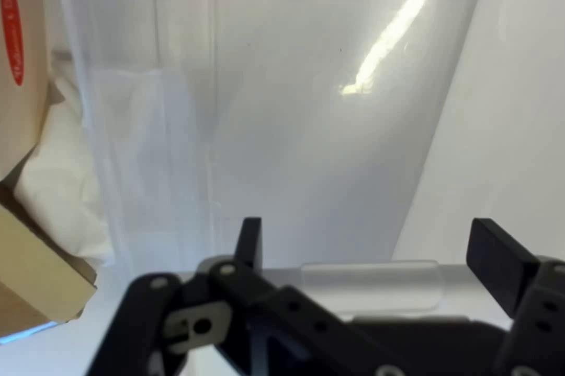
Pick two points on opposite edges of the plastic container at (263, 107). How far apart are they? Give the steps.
Actual span ≈ 21.3 cm
Edges: (90, 137), (431, 137)
Span in pixels = 431 - 90 = 341 px
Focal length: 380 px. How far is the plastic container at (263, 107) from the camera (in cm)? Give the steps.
Depth = focal length × actual span / span in pixels = 380 × 21.3 / 341 = 23.7 cm
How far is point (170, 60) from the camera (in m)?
0.215
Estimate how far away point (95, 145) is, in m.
0.222
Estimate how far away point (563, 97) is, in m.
0.250
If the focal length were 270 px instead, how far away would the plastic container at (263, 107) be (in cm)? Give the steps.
Depth = focal length × actual span / span in pixels = 270 × 21.3 / 341 = 16.9 cm
